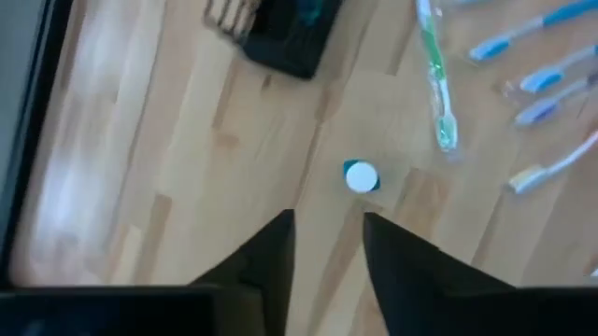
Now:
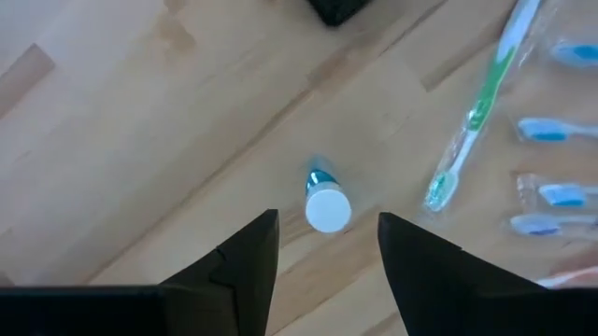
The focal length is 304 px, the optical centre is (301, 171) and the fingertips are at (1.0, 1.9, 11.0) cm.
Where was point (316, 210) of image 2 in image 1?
[353, 181]
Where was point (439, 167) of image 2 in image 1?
[435, 117]
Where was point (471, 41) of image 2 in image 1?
[400, 30]
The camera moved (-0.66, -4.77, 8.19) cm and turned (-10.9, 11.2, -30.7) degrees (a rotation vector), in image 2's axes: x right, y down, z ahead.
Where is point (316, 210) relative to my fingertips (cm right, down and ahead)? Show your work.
Same point in image 1: (353, 181)
Lens distortion: small
Corrected for the turn = (353, 181) rotated by (10.9, -11.2, 30.7) degrees = (299, 135)
Parallax in y = 135 - 210 = -75 px
Pixels from centre = 135 - 171 = -36 px
Depth = (focal length * move down - pixels from centre * move ahead) / parallax = (304 * (-4.77) - (-36) * 8.19) / (-75) = (-1450.08 - (-294.84)) / (-75) = -1155.24 / (-75) = 15.4 cm
Right of the camera = (x - centre x) * depth / focal length = (316 - 301) * 15.4 / 304 = 0.8 cm
Down from the camera = (y - centre y) * depth / focal length = (210 - 171) * 15.4 / 304 = 2.0 cm
Offset = (right, down, depth) - fingertips = (0.8, 2.0, 15.4) - (1.0, 1.9, 11.0) = (-0.2, 0.1, 4.4) cm
Is that point where the fingertips would close? no
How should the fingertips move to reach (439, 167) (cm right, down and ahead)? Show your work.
Same point in image 1: (435, 117)
Lens distortion: small
Corrected for the turn = (435, 117) rotated by (10.9, -11.2, 30.7) degrees = (397, 123)
Parallax in y = 123 - 167 = -44 px
Pixels from centre = 123 - 171 = -48 px
Depth = (focal length * move down - pixels from centre * move ahead) / parallax = (304 * (-4.77) - (-48) * 8.19) / (-44) = (-1450.08 - (-393.12)) / (-44) = -1056.96 / (-44) = 24.0 cm
Right of the camera = (x - centre x) * depth / focal length = (439 - 301) * 24.0 / 304 = 10.9 cm
Down from the camera = (y - centre y) * depth / focal length = (167 - 171) * 24.0 / 304 = -0.3 cm
Offset = (right, down, depth) - fingertips = (10.9, -0.3, 24.0) - (1.0, 1.9, 11.0) = (9.9, -2.2, 13.0) cm
Is that point where the fingertips would close? no
